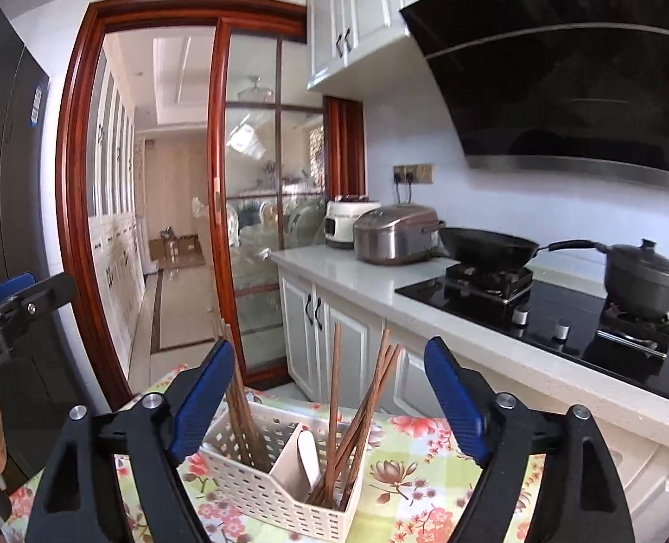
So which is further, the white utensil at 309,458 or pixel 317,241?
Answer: Pixel 317,241.
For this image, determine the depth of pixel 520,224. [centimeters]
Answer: 87.7 cm.
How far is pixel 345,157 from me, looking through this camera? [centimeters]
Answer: 157.0 cm.
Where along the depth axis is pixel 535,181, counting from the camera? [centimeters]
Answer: 79.1 cm.
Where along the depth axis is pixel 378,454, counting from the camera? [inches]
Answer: 14.1 in.
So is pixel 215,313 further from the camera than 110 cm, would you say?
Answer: Yes.
